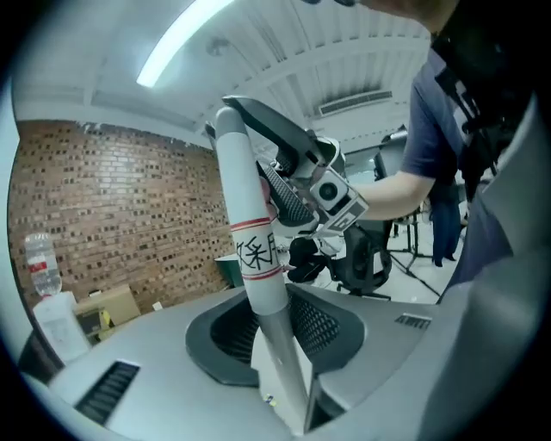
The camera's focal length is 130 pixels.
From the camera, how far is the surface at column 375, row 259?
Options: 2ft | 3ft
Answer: 3ft
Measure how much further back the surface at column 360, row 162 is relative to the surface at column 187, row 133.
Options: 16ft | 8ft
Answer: 8ft
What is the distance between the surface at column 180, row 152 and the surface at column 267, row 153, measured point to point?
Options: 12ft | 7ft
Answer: 7ft
